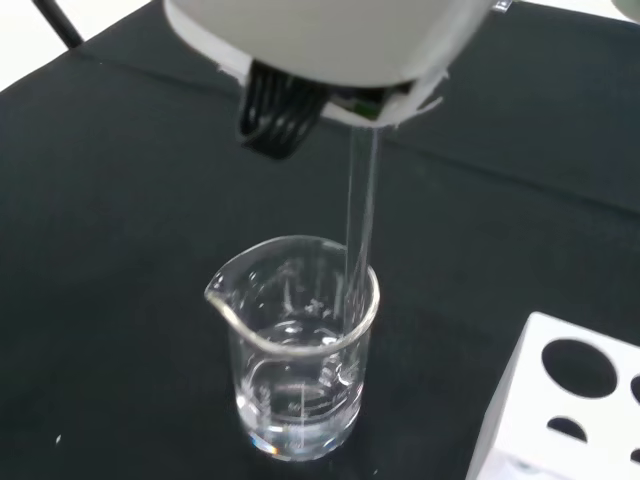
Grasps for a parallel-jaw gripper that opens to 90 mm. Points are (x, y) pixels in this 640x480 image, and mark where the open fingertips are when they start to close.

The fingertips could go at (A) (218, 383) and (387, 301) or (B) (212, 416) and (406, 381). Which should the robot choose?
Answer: A

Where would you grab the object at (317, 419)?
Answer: [[191, 326], [389, 328]]

